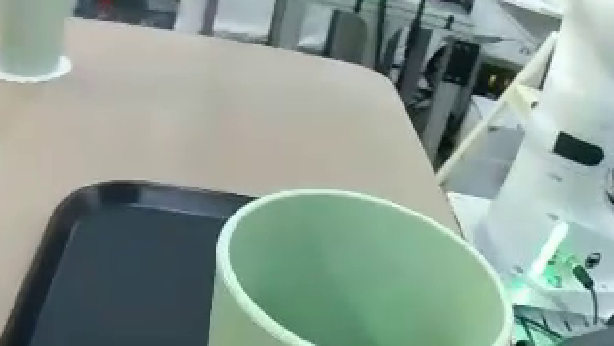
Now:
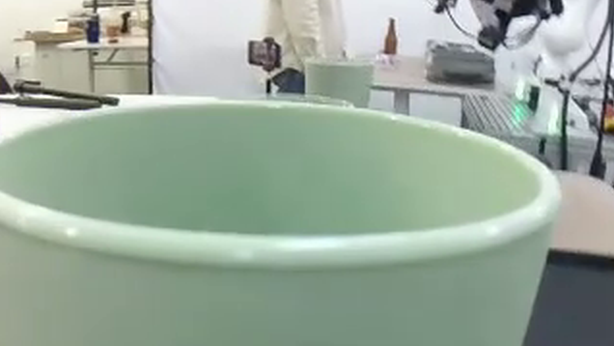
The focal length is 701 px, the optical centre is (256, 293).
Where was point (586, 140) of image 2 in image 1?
[409, 2]
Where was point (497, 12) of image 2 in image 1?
out of view
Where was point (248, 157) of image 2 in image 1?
out of view
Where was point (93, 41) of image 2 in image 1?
out of view
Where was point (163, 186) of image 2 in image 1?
out of view
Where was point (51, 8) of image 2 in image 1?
out of view
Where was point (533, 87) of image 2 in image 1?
out of view
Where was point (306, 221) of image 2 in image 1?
out of view
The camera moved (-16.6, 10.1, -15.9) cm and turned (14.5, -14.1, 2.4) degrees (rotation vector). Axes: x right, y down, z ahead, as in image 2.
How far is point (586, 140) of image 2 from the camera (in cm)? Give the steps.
In image 1: (409, 2)
Lens distortion: too large to triangulate
Depth ≈ 204.6 cm
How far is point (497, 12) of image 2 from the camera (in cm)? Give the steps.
In image 1: out of view, so can't triangulate
Depth ≈ 86.0 cm
